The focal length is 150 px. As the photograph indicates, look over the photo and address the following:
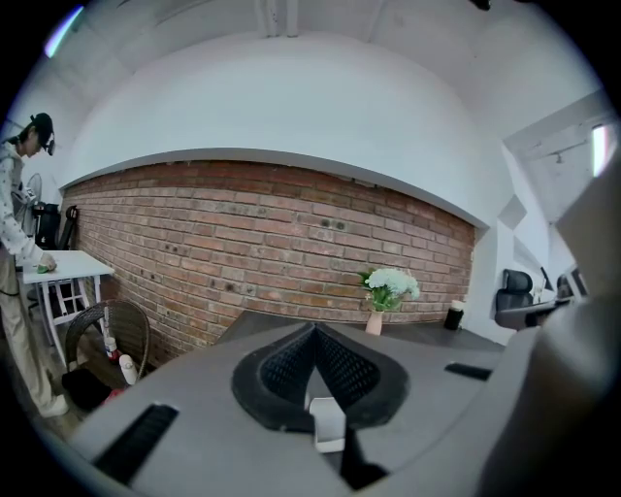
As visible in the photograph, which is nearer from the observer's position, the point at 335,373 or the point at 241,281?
the point at 335,373

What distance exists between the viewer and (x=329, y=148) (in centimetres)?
50.9

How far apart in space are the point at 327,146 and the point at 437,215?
0.742 metres

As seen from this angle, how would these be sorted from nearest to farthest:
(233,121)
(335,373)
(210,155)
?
(335,373), (233,121), (210,155)

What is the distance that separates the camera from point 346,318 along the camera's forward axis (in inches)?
25.50

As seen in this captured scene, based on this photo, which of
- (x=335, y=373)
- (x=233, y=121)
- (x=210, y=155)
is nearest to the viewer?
(x=335, y=373)

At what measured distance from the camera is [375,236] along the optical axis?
667 millimetres

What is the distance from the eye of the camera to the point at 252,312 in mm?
596

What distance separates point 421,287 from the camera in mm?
691

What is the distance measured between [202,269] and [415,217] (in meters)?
1.116

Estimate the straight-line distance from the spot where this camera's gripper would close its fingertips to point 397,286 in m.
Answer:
0.381

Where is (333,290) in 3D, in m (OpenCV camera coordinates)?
(0.093, 0.189, 0.644)

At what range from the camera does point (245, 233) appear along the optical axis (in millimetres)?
614

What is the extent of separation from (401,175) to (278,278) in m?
0.698

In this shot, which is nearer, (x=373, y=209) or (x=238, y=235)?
(x=238, y=235)

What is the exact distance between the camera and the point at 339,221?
0.652 m

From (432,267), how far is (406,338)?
0.443m

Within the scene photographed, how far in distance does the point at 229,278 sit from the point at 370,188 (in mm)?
791

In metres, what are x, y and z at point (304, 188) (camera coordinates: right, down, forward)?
(-0.039, -0.276, 0.639)

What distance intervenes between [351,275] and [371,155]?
1.732ft

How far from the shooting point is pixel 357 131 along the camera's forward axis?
51.9 centimetres

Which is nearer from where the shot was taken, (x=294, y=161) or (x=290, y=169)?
(x=294, y=161)

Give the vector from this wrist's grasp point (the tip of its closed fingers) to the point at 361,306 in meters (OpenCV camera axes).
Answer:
(0.225, 0.221, 0.546)

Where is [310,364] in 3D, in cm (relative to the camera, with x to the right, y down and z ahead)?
(-0.2, 8.8, 9.4)

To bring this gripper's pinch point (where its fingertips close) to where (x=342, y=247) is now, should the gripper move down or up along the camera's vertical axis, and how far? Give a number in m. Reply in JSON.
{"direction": "up", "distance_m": 0.063}

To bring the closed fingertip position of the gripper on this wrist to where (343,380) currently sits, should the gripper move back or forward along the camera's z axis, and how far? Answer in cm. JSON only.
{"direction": "back", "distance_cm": 4.0}

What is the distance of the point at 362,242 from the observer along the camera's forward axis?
661mm
